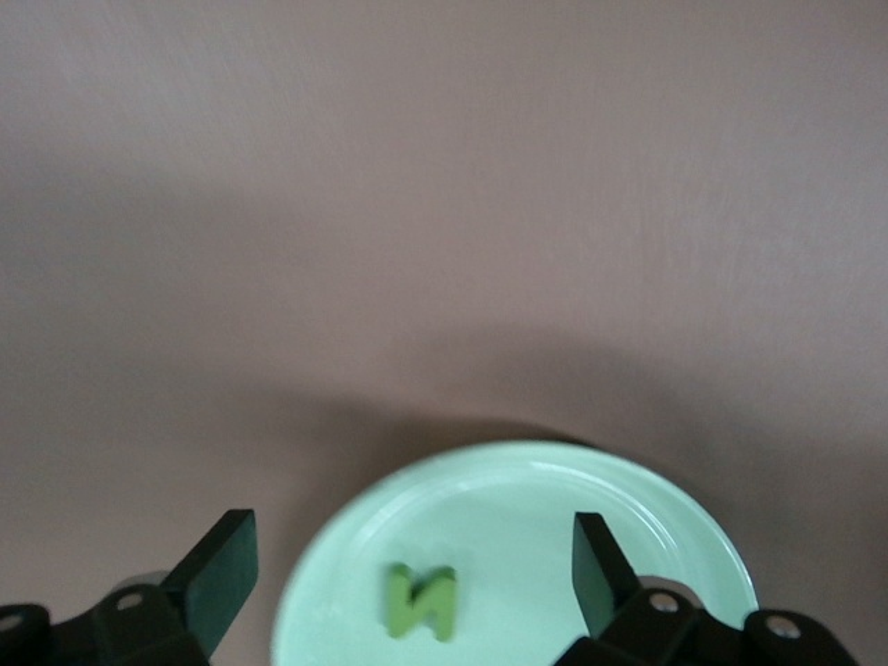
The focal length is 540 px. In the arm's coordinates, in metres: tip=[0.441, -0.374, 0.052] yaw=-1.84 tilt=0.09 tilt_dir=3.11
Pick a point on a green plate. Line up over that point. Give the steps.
Green plate: pixel (486, 509)
Spot straight below the gripper: (419, 481)
Offset right in the picture ~ 0.026 m
Offset up in the picture ~ -0.021 m
Picture right, in the arm's axes = (cos(yaw), sin(yaw)) = (cos(-1.84), sin(-1.84)) = (-0.266, -0.964)
Picture up, in the arm's axes = (-sin(yaw), cos(yaw)) = (0.964, -0.266)
Move = offset right * picture right + offset up * picture up = 0.026 * (-0.266, -0.964) + (-0.021) * (0.964, -0.266) = (-0.027, -0.019) m
Goal = tip + move = (0.441, -0.374) + (-0.027, -0.019) = (0.414, -0.393) m
Distance to move = sqrt((-0.027)**2 + (-0.019)**2) = 0.033 m
Lined up already (within 0.02 m)? 0.033 >= 0.02, so no
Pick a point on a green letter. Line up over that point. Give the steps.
Green letter: pixel (411, 604)
Spot straight below the gripper: (419, 481)
Offset right in the picture ~ -0.005 m
Offset up in the picture ~ -0.061 m
Picture right, in the arm's axes = (cos(yaw), sin(yaw)) = (cos(-1.84), sin(-1.84)) = (-0.266, -0.964)
Picture up, in the arm's axes = (-sin(yaw), cos(yaw)) = (0.964, -0.266)
Move = offset right * picture right + offset up * picture up = -0.005 * (-0.266, -0.964) + (-0.061) * (0.964, -0.266) = (-0.057, 0.021) m
Goal = tip + move = (0.441, -0.374) + (-0.057, 0.021) = (0.384, -0.353) m
Distance to move = sqrt((-0.057)**2 + 0.021**2) = 0.061 m
Lined up already (within 0.02 m)? 0.061 >= 0.02, so no
